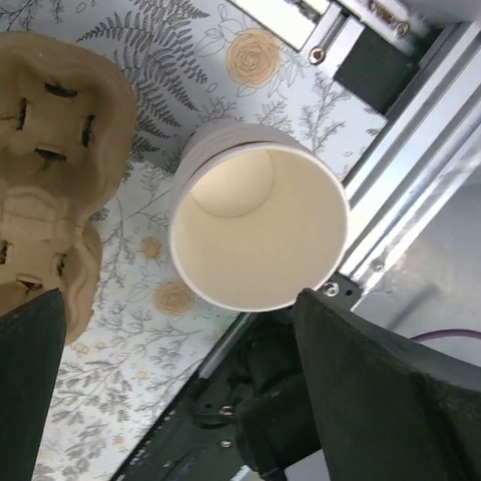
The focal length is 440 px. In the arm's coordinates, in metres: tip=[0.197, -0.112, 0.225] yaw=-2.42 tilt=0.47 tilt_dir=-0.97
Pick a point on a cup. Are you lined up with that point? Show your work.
Cup: at (258, 219)
Where the gripper would land: (171, 225)
Offset right in the image ≈ 0.063 m
Offset up in the image ≈ -0.029 m
Image right, in the arm's axes = (cos(yaw), sin(yaw)) = (cos(-2.42), sin(-2.42)) = (-0.751, -0.661)
Image up, in the arm's axes = (-sin(yaw), cos(yaw)) = (0.661, -0.751)
Move = offset right * image right + offset up * image up = 0.063 * (-0.751, -0.661) + (-0.029) * (0.661, -0.751) = (-0.066, -0.020) m
New position = tip + move = (0.197, -0.112) + (-0.066, -0.020) = (0.131, -0.132) m
Length of the move = sqrt((-0.066)^2 + (-0.020)^2) = 0.069 m
Lined up (within 0.02 m)? 0.069 >= 0.02, so no
